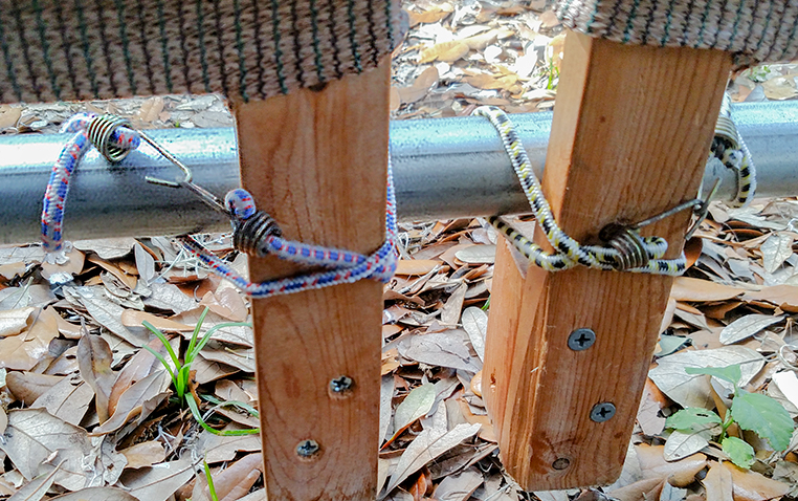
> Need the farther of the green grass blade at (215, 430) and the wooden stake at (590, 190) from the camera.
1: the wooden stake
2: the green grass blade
2: the green grass blade
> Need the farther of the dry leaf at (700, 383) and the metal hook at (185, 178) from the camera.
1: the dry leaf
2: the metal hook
1: the dry leaf
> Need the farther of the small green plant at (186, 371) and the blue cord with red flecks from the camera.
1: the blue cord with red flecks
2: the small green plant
2: the small green plant
